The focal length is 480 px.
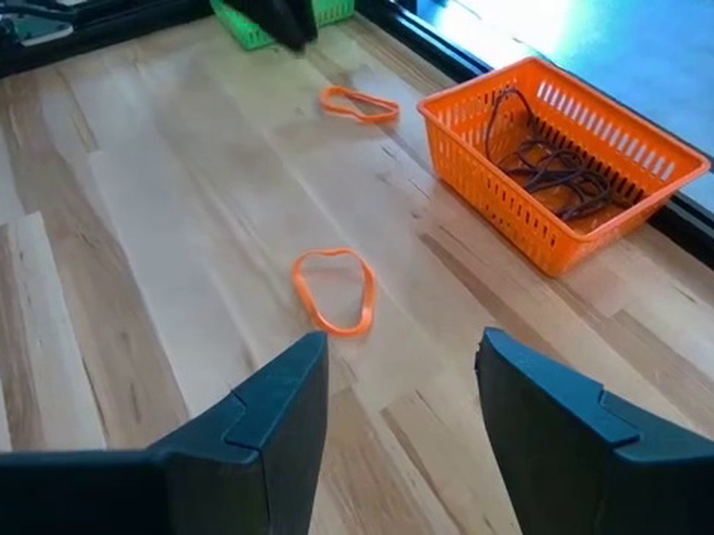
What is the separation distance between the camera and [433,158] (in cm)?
35.7

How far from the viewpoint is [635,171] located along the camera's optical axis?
1.052ft

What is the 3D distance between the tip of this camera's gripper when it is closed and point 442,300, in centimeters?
19.6

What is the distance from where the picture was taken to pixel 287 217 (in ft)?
1.145

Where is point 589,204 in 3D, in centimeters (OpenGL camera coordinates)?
(16.2, 4.4, -33.4)

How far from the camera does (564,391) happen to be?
7.4 cm

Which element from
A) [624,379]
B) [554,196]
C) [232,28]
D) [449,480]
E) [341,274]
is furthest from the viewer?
[232,28]

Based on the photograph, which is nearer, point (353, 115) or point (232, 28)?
point (353, 115)

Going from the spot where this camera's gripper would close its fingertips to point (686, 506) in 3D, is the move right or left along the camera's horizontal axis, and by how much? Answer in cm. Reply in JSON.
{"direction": "right", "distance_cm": 2.0}

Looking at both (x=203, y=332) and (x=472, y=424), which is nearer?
(x=472, y=424)

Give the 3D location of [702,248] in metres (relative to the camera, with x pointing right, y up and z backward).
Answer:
(0.221, 0.012, -0.303)

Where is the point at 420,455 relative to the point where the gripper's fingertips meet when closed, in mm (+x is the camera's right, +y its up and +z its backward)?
(20, -77, -136)

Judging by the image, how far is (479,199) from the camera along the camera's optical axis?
328 millimetres

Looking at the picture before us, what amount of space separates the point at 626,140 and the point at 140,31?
19.49 inches

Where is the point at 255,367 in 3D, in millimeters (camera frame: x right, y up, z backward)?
(-58, -58, -279)

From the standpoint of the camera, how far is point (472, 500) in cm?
23.1

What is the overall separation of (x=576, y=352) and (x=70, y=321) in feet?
1.007

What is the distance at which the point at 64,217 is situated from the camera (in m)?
0.360

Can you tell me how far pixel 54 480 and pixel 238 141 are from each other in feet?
1.307

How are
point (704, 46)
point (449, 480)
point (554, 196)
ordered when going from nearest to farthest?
1. point (449, 480)
2. point (554, 196)
3. point (704, 46)

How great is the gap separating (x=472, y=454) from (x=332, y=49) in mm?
409

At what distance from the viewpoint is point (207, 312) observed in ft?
0.994

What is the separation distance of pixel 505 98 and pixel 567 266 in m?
0.148

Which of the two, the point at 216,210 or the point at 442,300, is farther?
the point at 216,210

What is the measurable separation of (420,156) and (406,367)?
0.600 ft

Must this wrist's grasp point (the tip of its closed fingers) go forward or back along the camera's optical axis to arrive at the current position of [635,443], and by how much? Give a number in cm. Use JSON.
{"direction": "back", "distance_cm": 5.0}

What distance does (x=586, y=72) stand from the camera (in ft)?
6.428
